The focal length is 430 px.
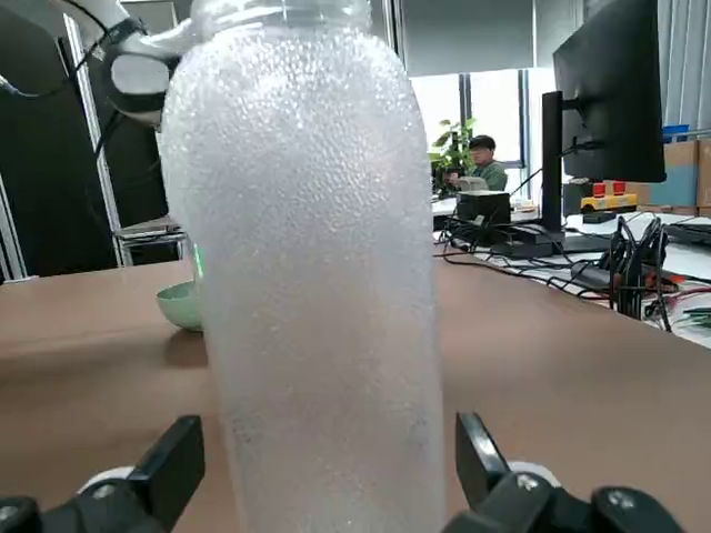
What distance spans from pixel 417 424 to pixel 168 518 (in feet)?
0.250

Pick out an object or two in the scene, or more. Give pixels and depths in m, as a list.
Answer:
- bottle [322,278]: 0.121 m

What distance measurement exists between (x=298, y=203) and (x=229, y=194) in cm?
1.9

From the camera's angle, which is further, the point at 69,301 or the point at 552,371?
the point at 69,301

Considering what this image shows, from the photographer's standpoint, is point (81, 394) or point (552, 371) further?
point (81, 394)

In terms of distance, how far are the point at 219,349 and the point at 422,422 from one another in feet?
0.229

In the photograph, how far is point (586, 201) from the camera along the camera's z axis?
53.82 inches

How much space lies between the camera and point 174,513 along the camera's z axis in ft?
0.384

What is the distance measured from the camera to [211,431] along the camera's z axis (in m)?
0.348

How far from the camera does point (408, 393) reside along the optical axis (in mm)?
136

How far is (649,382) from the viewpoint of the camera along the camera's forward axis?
35.5 centimetres

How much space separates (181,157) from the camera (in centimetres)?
11.8

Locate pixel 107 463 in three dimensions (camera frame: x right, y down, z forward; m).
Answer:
(-0.186, 0.145, 0.317)

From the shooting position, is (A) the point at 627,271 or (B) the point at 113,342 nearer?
(A) the point at 627,271

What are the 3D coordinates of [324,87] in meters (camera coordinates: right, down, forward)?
(-0.008, -0.048, 0.114)

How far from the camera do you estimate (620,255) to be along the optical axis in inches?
22.15

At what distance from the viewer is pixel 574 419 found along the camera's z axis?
1.033ft

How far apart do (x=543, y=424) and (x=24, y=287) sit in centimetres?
130.8
